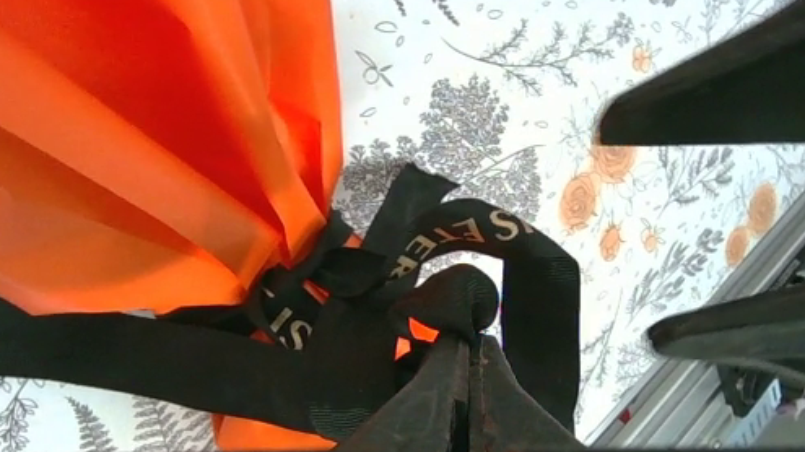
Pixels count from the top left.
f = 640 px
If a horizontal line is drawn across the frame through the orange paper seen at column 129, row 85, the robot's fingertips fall below it.
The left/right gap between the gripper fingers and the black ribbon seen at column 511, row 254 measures 1.3 centimetres to the right.
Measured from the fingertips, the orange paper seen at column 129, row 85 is 10.6 centimetres away.
